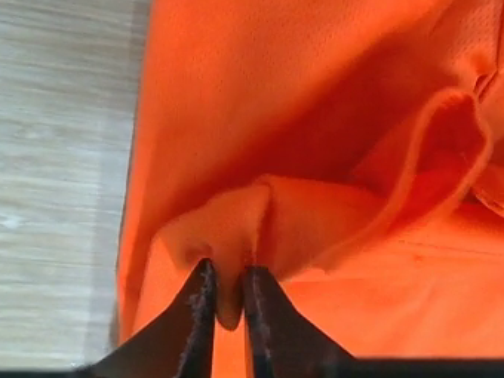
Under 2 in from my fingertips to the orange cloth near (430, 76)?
Nope
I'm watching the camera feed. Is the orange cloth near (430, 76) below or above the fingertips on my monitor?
Above
